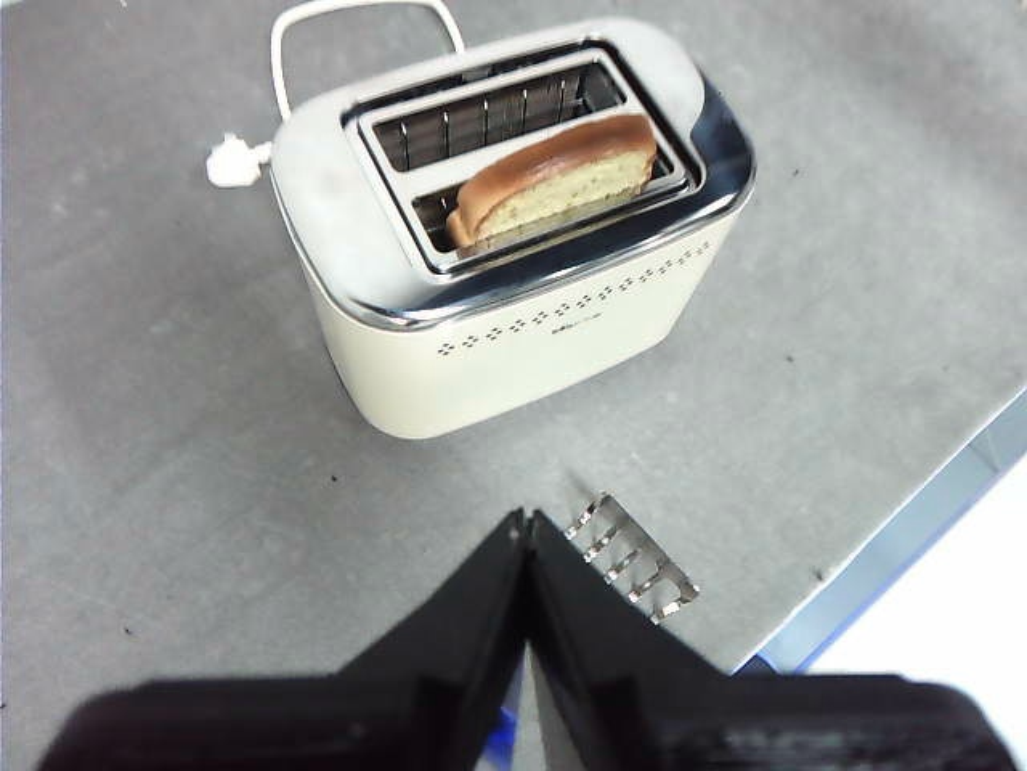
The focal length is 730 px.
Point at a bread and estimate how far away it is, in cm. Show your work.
Position in the image: (600, 159)
Opposite edges: (454, 209), (655, 144)
Span in the image = sqrt((655 - 454)^2 + (209 - 144)^2) = 211 px
True span: about 10.0 cm
Depth = focal length * true span / span in the image = 730 * 10.0 / 211 = 34.6 cm
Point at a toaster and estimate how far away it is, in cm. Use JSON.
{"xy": [443, 336], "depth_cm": 35.9}
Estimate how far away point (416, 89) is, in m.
0.395
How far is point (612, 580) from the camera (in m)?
0.480
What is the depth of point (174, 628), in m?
0.444
